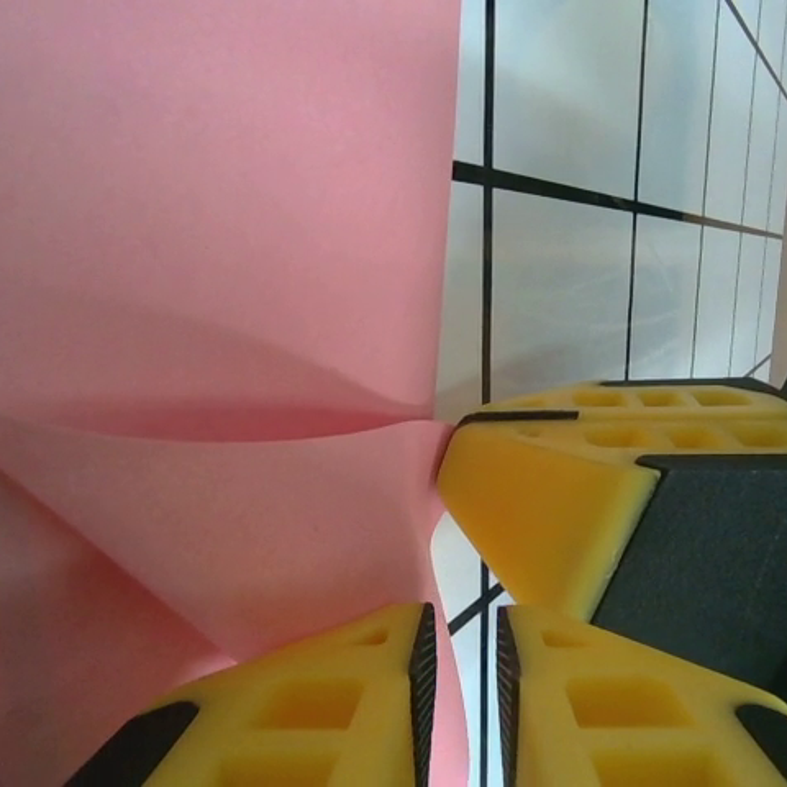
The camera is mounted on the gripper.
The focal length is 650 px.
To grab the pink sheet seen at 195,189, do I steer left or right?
Left
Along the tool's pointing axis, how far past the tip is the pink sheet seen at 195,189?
1.6 cm
